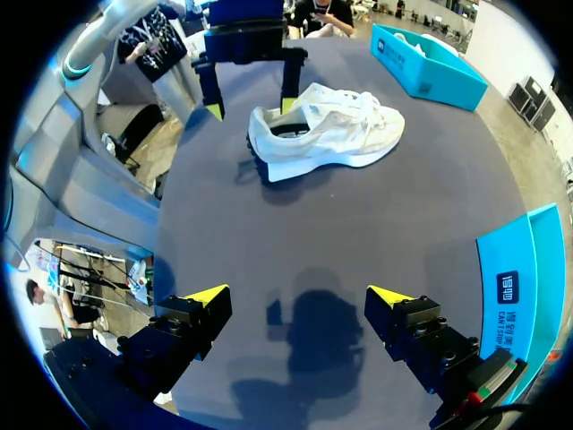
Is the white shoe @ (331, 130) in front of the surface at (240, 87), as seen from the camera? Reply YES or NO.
YES
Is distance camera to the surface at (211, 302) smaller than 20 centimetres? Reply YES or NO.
YES
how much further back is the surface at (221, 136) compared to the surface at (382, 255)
11.6 centimetres
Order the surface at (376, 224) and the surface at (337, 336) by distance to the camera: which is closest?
the surface at (337, 336)
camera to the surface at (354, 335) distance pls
22.9 centimetres
